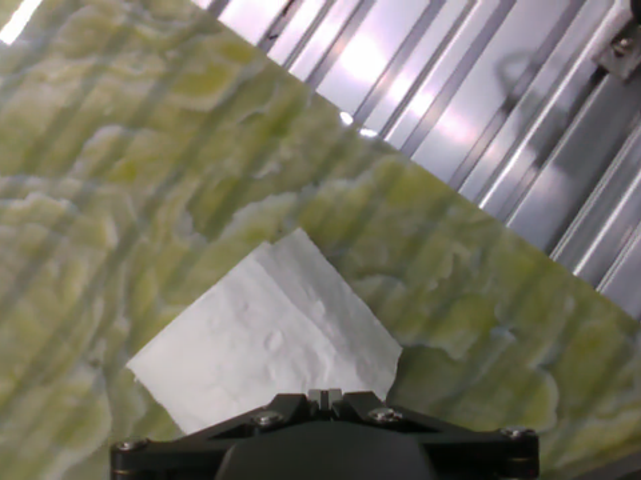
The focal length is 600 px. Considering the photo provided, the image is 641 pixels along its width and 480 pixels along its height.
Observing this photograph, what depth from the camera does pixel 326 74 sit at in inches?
16.14

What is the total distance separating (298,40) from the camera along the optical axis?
409 mm

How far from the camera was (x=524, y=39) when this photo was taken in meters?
0.415

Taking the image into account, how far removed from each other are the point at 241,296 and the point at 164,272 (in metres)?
0.108

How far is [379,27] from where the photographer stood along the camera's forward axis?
0.411 m

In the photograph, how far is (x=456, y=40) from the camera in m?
0.413

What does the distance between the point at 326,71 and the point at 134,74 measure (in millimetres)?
128

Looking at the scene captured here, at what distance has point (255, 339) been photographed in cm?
31.1

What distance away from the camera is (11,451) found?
0.401 meters

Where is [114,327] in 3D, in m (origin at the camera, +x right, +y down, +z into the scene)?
(-0.136, 0.058, 0.403)

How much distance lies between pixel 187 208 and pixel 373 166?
5.05 inches

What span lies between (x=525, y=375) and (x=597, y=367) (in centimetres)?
5.1

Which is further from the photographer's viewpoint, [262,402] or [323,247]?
[323,247]

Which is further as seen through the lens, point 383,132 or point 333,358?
point 383,132

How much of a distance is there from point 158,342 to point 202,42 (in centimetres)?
20.8

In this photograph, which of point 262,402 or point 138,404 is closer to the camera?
point 262,402

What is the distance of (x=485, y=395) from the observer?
411mm

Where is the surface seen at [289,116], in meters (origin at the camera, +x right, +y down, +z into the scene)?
(-0.021, -0.084, 0.408)

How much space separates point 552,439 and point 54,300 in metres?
0.347

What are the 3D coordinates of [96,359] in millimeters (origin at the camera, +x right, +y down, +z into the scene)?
(-147, 78, 403)

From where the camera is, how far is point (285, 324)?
319 mm
